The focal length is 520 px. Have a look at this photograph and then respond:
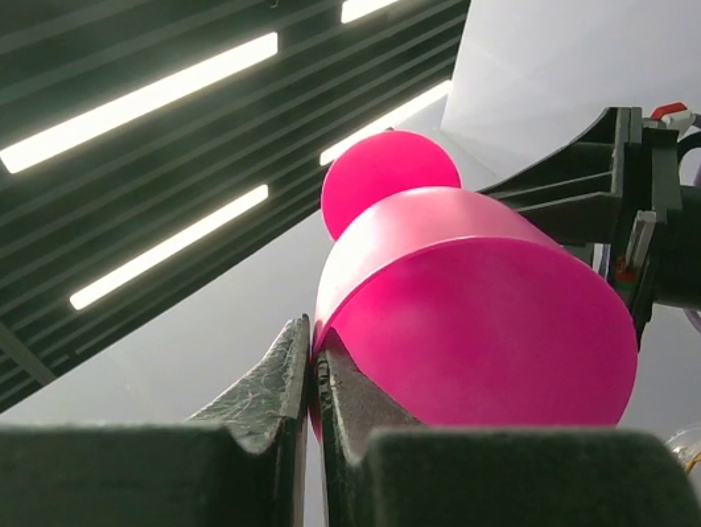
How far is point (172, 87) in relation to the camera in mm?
1972

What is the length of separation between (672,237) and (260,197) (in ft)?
9.244

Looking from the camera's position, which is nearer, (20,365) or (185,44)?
(185,44)

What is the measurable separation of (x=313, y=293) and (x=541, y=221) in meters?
0.720

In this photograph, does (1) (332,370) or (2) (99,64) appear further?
(2) (99,64)

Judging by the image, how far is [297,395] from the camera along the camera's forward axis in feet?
0.312

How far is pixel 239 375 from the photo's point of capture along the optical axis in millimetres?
830

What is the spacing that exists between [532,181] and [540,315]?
0.120 m

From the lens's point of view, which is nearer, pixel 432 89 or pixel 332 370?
pixel 332 370

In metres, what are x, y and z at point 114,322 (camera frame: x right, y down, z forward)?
(-1.304, 0.328, 2.771)

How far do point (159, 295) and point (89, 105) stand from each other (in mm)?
1300

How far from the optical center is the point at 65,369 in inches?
106.02

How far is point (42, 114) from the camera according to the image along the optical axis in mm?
1768

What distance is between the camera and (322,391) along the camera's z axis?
0.098 meters

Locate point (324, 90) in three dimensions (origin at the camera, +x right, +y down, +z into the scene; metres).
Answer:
(-0.145, -0.928, 2.795)

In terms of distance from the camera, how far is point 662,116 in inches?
10.38

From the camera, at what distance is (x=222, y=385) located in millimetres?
819

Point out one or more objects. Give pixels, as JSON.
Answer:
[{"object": "glass", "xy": [474, 311]}]
